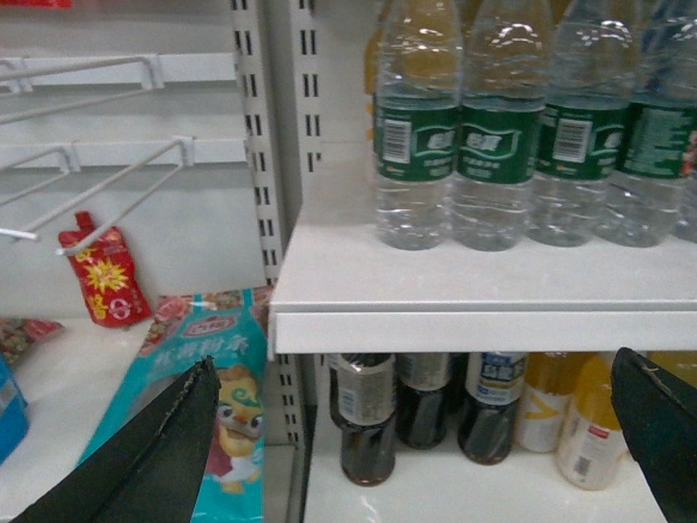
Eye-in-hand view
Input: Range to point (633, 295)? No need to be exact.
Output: 34 centimetres
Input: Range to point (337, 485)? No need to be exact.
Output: 55 centimetres
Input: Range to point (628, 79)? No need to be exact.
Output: 34 centimetres
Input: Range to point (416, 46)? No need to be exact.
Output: 34 centimetres
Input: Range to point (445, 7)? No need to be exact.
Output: 34 centimetres
